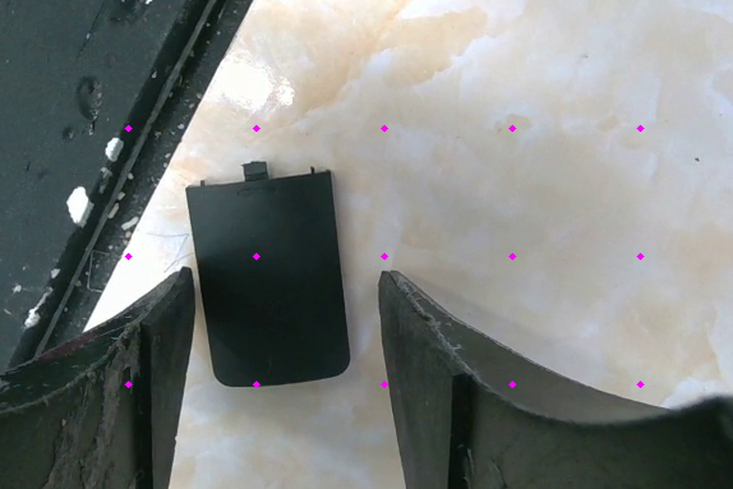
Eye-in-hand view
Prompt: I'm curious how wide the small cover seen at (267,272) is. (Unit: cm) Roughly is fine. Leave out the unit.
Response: 4

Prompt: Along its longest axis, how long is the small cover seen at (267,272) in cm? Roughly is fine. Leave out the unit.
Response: 6

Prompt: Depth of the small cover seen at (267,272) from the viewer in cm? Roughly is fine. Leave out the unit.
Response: 15

